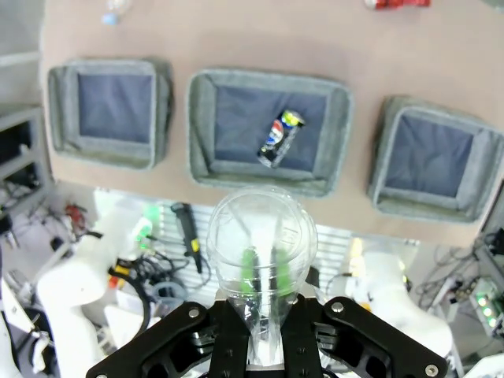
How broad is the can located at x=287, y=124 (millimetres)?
44

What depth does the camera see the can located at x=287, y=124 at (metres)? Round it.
0.51

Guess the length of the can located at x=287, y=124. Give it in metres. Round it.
0.12

